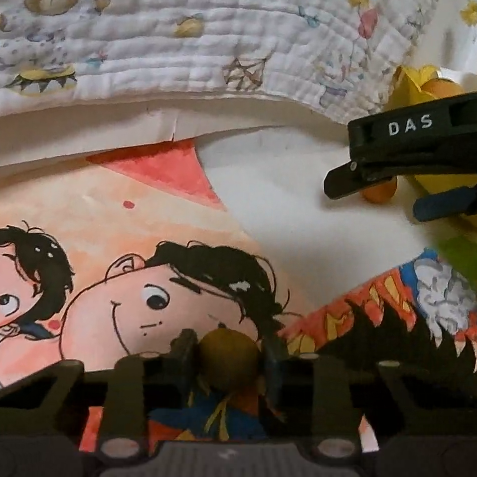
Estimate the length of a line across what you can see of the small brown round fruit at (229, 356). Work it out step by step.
Actual span: about 2.7 cm
Opposite edges: (229, 329), (229, 394)
Apparent span = 394 - 329 = 65 px
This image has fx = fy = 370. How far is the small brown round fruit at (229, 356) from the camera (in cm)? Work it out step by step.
Distance = focal length * actual span / apparent span = 370 * 2.7 / 65 = 15.4 cm
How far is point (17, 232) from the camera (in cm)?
20.0
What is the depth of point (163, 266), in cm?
20.9
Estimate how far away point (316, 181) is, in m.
0.30
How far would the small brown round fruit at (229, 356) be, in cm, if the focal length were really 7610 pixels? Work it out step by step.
Distance = focal length * actual span / apparent span = 7610 * 2.7 / 65 = 316.1 cm
